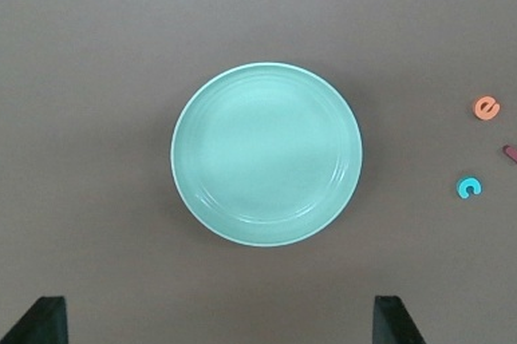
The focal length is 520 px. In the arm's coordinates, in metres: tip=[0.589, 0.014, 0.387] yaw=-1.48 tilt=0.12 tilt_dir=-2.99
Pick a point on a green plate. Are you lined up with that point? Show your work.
Green plate: pixel (267, 138)
Spot straight below the gripper: (241, 92)
Offset right in the image ≈ 0.026 m
Offset up in the image ≈ -0.051 m
Image right, in the arm's axes = (cos(yaw), sin(yaw)) = (cos(-1.48), sin(-1.48)) = (0.091, -0.996)
Image up, in the arm's axes = (-sin(yaw), cos(yaw)) = (0.996, 0.091)
Move = offset right × image right + offset up × image up = 0.026 × (0.091, -0.996) + (-0.051) × (0.996, 0.091) = (-0.048, -0.031) m
New position = tip + move = (0.589, 0.014) + (-0.048, -0.031) = (0.541, -0.017) m
Length of the move = √((-0.048)² + (-0.031)²) = 0.057 m
Lined up (within 0.02 m)? 0.057 ≥ 0.02, so no
